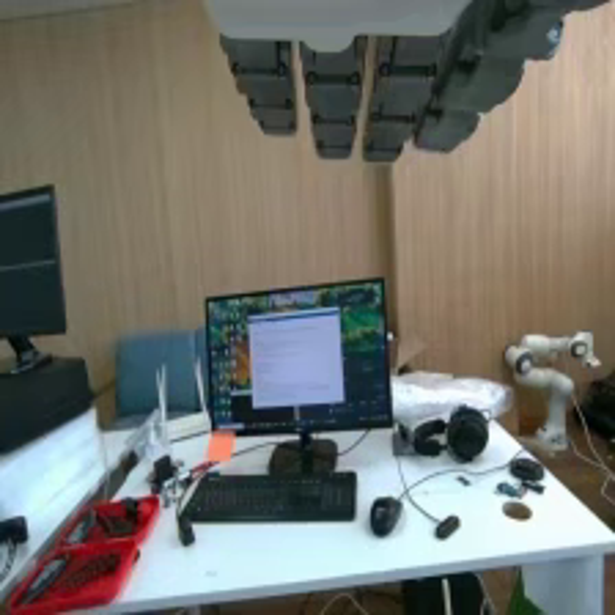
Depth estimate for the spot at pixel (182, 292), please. Roughly 2.77 m.
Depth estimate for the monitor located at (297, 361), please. Roughly 1.10 m.
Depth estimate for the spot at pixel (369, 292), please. Roughly 1.07 m.
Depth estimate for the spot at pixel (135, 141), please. Roughly 2.69 m.
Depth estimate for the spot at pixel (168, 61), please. Roughly 2.64 m.
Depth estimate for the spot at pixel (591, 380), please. Roughly 2.80 m.
